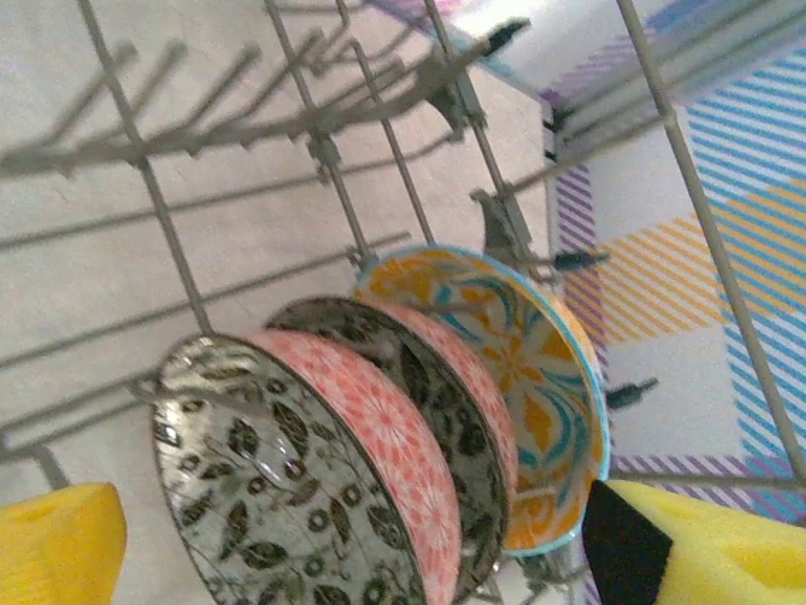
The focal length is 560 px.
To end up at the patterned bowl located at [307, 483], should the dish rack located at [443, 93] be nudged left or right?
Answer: left
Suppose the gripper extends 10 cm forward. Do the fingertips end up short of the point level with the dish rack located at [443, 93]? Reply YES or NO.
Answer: YES
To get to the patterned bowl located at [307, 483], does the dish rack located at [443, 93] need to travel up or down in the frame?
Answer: down
